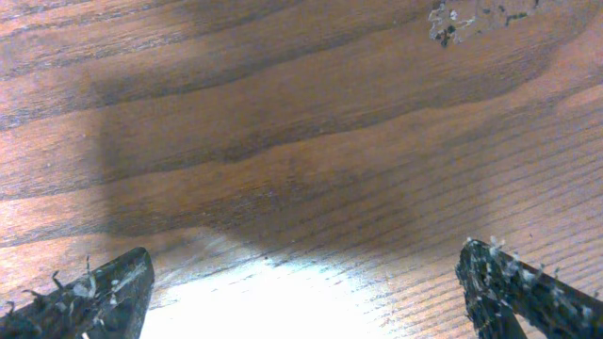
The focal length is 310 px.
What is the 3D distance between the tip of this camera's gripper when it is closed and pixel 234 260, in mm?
27

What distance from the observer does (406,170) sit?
113 millimetres

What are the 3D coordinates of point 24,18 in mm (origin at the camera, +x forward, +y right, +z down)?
(95, -86, -47)

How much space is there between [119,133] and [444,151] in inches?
4.53

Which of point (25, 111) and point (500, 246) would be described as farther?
point (500, 246)

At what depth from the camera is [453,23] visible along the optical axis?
0.11 metres

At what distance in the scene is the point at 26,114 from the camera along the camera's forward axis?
98 millimetres

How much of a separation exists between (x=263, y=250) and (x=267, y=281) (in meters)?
0.01

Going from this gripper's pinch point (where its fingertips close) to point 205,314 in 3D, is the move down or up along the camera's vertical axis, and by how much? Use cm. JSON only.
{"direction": "down", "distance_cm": 1.8}

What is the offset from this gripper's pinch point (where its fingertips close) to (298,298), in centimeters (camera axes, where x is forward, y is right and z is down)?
(1.8, 0.0, 1.4)

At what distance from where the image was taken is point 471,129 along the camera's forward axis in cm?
11.4

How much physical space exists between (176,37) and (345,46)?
0.06 metres

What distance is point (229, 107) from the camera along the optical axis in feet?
0.34

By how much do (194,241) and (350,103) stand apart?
73mm

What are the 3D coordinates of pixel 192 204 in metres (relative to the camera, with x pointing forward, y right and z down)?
(0.106, -0.037, 0.013)

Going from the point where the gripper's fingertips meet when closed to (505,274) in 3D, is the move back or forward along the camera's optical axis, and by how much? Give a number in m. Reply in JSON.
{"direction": "back", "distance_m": 0.021}

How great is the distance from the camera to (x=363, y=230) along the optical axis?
11.3 centimetres

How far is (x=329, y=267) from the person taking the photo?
11.3 cm

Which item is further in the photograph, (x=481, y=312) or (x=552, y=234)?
(x=552, y=234)

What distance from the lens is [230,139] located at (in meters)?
0.10

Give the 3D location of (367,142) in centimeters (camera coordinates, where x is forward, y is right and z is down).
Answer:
(11.0, 2.5, -0.9)

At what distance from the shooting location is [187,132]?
0.10 meters

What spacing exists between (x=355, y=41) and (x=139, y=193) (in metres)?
0.09

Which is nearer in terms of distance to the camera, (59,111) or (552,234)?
(59,111)

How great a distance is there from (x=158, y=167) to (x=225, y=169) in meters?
0.02
